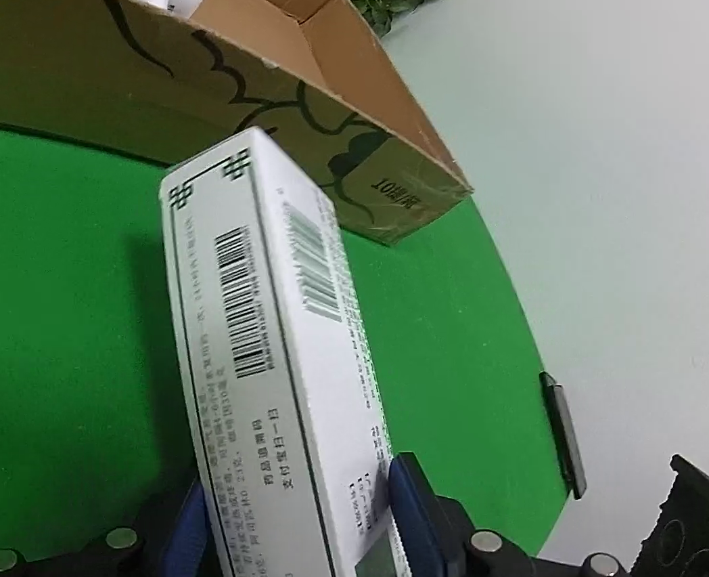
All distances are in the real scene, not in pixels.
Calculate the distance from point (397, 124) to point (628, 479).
609 millimetres

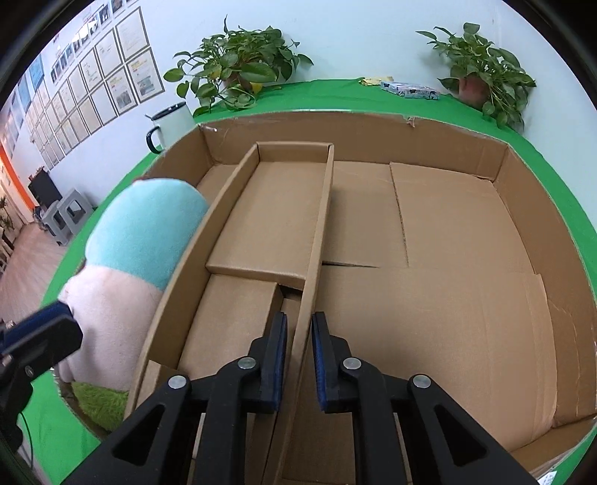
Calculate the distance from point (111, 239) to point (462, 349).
278 millimetres

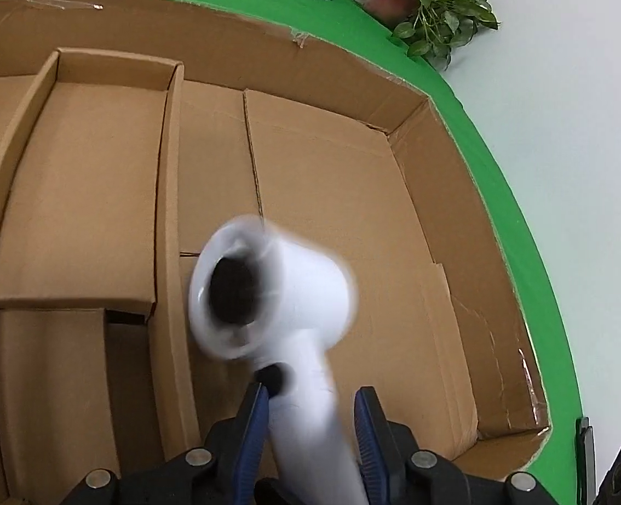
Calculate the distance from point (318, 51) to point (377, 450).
288 millimetres

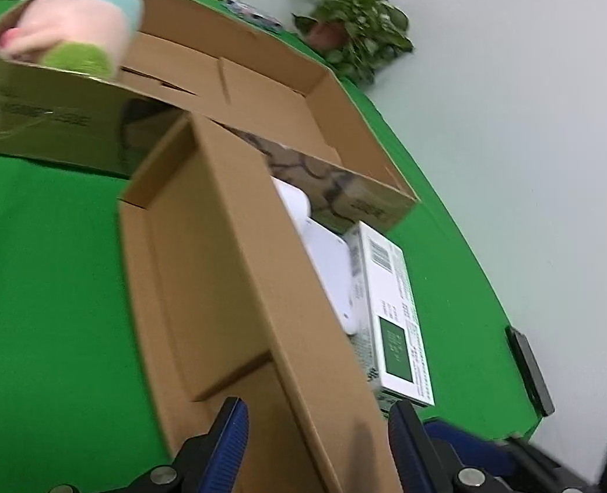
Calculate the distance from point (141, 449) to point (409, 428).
124 millimetres

